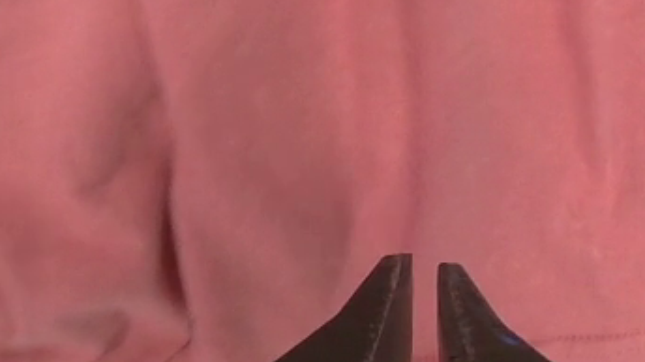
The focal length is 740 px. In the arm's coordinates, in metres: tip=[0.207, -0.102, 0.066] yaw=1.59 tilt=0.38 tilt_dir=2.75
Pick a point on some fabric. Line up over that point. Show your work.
Fabric: at (229, 15)
Where the gripper would land: (396, 163)
Error right in the picture ≈ -0.037 m
Error up in the picture ≈ 0.041 m
Picture right, in the arm's axes = (cos(yaw), sin(yaw)) = (cos(1.59), sin(1.59)) = (-0.019, 1.000)
Picture up, in the arm's axes = (-sin(yaw), cos(yaw)) = (-1.000, -0.019)
Move = error right × picture right + error up × picture up = -0.037 × (-0.019, 1.000) + 0.041 × (-1.000, -0.019) = (-0.040, -0.038) m
Goal = tip + move = (0.207, -0.102) + (-0.040, -0.038) = (0.167, -0.140) m
Distance to move = √((-0.040)² + (-0.038)²) = 0.055 m
Lined up before the move (within 0.02 m)? 0.055 ≥ 0.02, so no
